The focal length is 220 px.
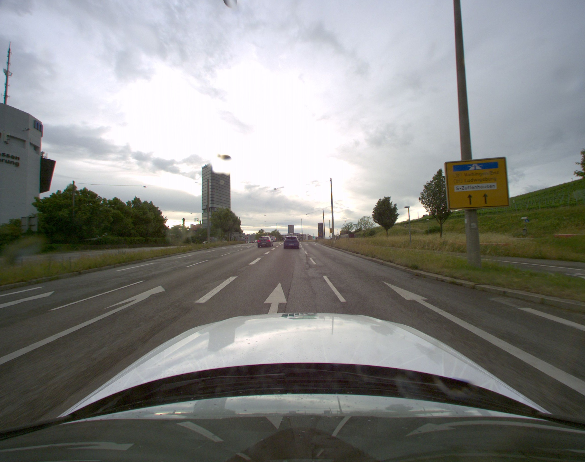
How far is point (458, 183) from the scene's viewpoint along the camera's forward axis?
26.6 ft

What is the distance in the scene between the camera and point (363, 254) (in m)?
14.0

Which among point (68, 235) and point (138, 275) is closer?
point (138, 275)

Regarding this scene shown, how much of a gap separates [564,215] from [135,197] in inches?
3320

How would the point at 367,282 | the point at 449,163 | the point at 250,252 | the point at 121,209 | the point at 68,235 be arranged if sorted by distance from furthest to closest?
the point at 121,209 → the point at 68,235 → the point at 250,252 → the point at 449,163 → the point at 367,282

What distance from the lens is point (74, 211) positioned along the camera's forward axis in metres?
35.6

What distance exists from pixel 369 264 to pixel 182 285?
24.8 feet

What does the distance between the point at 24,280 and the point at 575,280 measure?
17.1 metres

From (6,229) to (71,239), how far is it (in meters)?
9.12

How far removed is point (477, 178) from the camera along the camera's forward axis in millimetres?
8003

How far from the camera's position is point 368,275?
24.1ft

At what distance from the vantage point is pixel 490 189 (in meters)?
7.92

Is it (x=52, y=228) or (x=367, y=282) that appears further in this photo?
(x=52, y=228)

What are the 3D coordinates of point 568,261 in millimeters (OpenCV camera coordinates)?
(10687, 1218, 8607)

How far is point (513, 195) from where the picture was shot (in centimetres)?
762

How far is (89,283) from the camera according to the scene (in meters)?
7.58

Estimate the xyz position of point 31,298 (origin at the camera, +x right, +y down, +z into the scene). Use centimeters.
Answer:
(-705, 180, 581)

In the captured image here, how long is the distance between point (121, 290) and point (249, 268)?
14.2 feet

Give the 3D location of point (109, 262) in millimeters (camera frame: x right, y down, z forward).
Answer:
(-10842, 1887, 12654)

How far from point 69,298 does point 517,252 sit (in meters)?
18.1

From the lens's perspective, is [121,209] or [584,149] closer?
[584,149]

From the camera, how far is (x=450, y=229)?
49114 mm

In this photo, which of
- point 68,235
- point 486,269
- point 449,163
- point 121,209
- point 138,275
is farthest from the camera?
point 121,209
